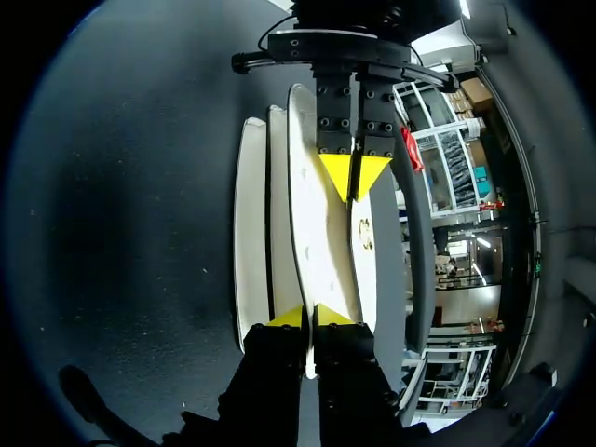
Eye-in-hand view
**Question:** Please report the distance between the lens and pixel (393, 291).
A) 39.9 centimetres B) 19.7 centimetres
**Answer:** A

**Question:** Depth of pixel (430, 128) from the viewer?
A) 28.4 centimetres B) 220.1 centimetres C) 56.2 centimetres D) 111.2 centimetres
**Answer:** B

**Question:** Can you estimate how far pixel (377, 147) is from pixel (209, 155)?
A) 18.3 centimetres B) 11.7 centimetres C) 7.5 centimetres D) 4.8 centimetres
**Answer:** B

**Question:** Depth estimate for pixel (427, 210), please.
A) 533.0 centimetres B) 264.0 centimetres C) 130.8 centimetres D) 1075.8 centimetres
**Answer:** C

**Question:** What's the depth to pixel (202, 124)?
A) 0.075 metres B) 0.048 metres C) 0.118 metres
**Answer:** C

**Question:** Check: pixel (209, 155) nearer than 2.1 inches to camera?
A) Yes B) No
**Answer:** B

